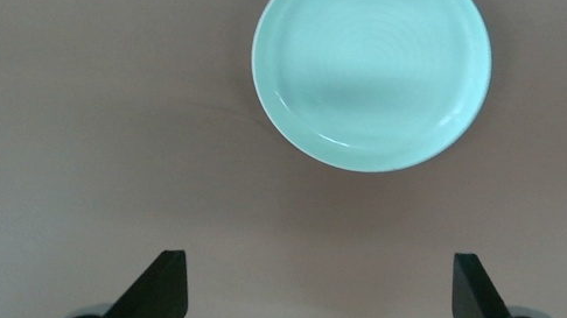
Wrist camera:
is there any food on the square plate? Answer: the plate is actually round, and there's no food on it.
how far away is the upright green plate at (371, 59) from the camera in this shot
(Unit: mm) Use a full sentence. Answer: By my estimate, the upright green plate at (371, 59) is 364 mm from the camera.
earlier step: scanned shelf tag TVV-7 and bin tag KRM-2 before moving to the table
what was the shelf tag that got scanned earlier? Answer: TVV-7
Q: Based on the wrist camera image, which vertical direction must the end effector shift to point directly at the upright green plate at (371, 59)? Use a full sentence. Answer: Aiming the end effector at the upright green plate at (371, 59) requires, in the camera image, a move up.
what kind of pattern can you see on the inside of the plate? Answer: faint concentric rings
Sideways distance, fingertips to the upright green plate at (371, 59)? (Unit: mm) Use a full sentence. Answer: The side offset from the fingertips to the upright green plate at (371, 59) works out to 27 mm right.
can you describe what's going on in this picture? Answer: a pale mint-green round plate sits empty on a plain greyish-brown surface, partly cut off by the top of the frame. two dark gripper fingers poke in from the bottom, and they aren't holding anything between them.
